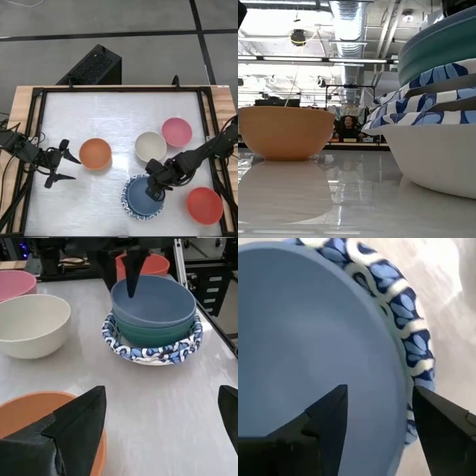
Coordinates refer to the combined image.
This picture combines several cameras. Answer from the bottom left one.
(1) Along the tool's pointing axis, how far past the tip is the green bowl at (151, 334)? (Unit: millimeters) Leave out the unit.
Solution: 240
